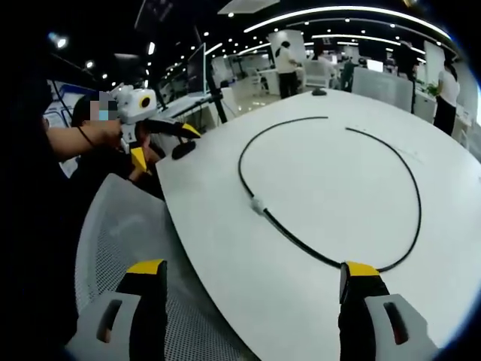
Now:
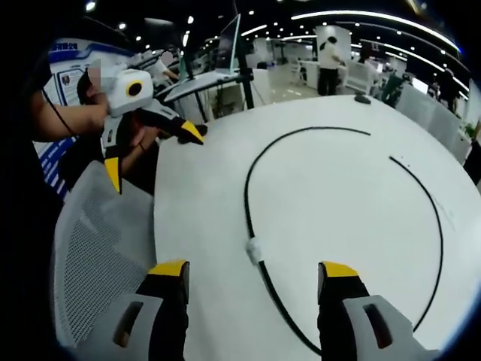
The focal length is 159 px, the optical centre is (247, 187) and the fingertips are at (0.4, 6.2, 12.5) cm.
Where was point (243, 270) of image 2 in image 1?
[252, 222]
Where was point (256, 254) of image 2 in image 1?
[260, 205]
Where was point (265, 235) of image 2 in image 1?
[265, 195]
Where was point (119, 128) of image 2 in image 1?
[135, 131]
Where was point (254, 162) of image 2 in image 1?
[241, 155]
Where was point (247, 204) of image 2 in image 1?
[243, 180]
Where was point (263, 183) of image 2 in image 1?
[253, 168]
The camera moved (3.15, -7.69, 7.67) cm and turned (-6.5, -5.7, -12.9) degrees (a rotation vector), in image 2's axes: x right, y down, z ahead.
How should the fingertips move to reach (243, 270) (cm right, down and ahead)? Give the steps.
Match in image 1: (252, 222)
Lens distortion: too large to triangulate
Depth by eye ~ 18.5 cm
Right of the camera ~ -0.6 cm
Down from the camera ~ 10.7 cm
From the fingertips = (right, down, depth) - fingertips = (-0.6, 10.7, 18.5) - (0.4, 6.2, 12.5) = (-1.0, 4.5, 6.0) cm
Would closing now pinch that exact spot? no
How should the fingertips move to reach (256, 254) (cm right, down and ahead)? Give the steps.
Match in image 1: (260, 205)
Lens distortion: small
Without the rotation = (260, 205) rotated by (6.5, 5.7, 12.9) degrees = (273, 191)
Disparity in y = 191 - 254 = -63 px
Pixels from centre = 191 - 187 = 4 px
Depth = (focal length * move down - pixels from centre * move ahead) / disparity = (159 * (-7.69) - 4 * 7.67) / (-63) = (-1222.71 - 30.68) / (-63) = -1253.39 / (-63) = 19.9 cm
Right of the camera ~ 1.2 cm
Down from the camera ~ 8.9 cm
From the fingertips = (right, down, depth) - fingertips = (1.2, 8.9, 19.9) - (0.4, 6.2, 12.5) = (0.8, 2.7, 7.4) cm
Would closing now pinch that exact spot? no
